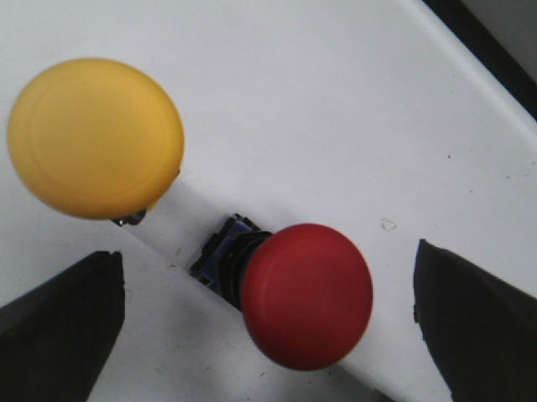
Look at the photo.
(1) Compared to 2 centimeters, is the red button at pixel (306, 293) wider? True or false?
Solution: True.
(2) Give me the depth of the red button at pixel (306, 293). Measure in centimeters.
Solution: 10.9 centimeters.
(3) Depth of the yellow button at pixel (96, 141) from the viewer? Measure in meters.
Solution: 0.095 meters.
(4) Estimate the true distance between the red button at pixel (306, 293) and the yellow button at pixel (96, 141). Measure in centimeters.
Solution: 6.5 centimeters.
